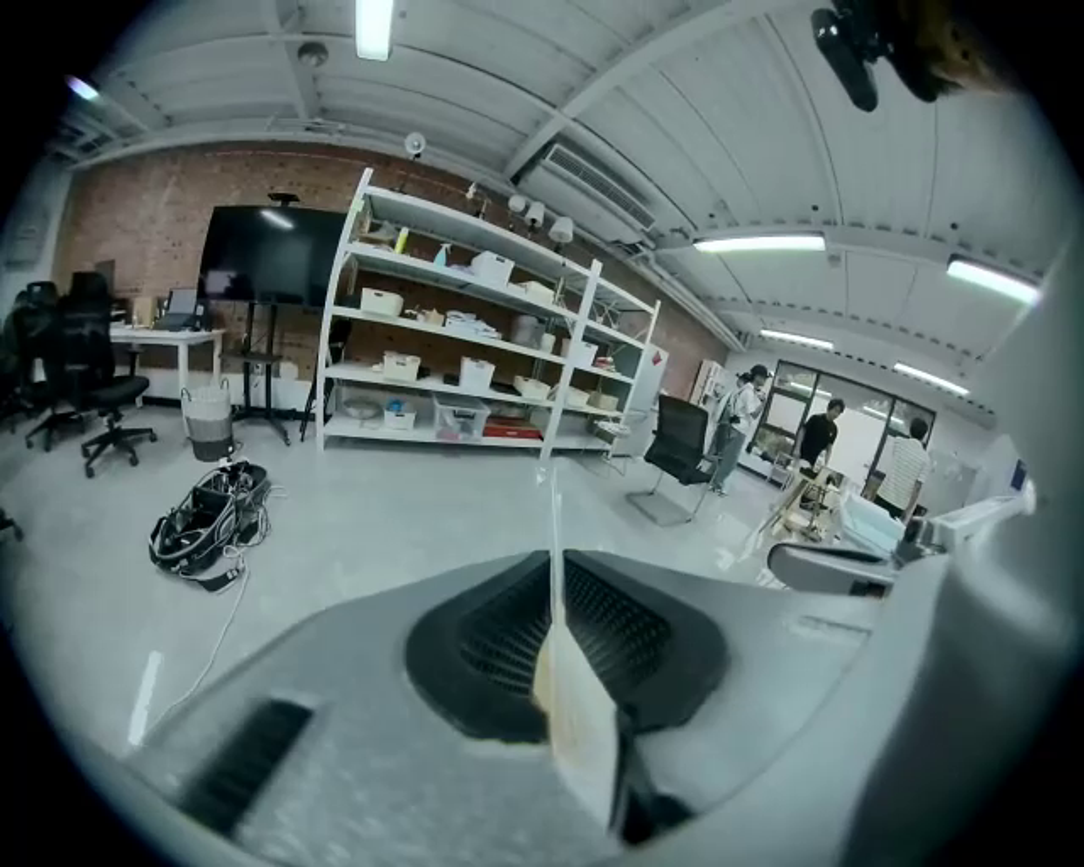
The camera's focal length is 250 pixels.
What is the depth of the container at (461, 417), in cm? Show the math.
Actual size ≈ 39.3 cm
Edge pixels: (436, 417), (486, 417)
Size in the image = 486 − 436 = 50 px
Depth = focal length × actual size / size in the image = 250 × 39.3 / 50 = 196.5 cm
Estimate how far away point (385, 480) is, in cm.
149.0
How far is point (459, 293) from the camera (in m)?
2.17
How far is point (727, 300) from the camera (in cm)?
350.6
